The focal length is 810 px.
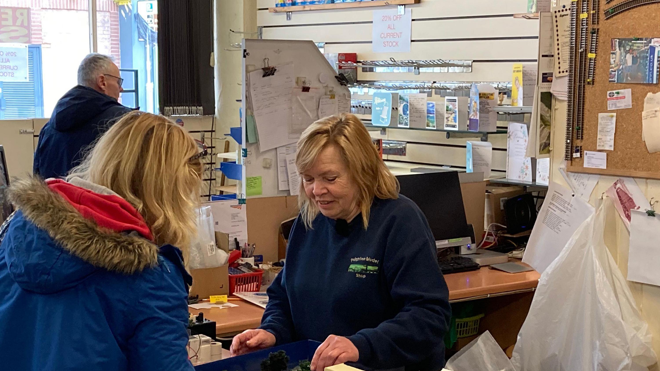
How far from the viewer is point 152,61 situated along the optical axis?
7.80 metres

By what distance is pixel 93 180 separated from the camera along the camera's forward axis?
5.84 feet

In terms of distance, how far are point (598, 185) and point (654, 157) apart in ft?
0.97

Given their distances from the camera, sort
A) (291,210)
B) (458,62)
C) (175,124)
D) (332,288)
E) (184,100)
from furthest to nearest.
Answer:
1. (184,100)
2. (458,62)
3. (291,210)
4. (332,288)
5. (175,124)

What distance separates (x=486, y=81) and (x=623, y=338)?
103 inches

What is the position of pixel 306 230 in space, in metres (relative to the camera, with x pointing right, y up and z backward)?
(-0.07, -0.14, -2.49)

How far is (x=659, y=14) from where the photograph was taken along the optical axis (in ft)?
10.8

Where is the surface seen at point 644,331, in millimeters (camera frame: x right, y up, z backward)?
(1284, -596, -3356)

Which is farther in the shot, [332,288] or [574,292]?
[574,292]

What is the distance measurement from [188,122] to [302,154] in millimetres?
5595

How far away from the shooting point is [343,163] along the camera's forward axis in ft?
7.67

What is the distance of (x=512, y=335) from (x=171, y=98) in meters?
4.56

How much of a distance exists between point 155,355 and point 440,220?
109 inches

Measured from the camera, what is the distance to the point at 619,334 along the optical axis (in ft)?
10.9

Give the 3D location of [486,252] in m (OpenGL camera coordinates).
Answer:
(0.82, -0.35, -4.33)

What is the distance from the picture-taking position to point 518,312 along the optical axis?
13.5 feet

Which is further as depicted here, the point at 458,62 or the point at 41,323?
the point at 458,62

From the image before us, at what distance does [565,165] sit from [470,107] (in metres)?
1.61

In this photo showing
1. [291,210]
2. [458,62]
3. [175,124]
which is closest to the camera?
[175,124]

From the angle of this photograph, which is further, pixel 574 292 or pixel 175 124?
pixel 574 292

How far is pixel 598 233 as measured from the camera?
11.3ft

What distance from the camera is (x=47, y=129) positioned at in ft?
13.8

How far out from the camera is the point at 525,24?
17.3 feet
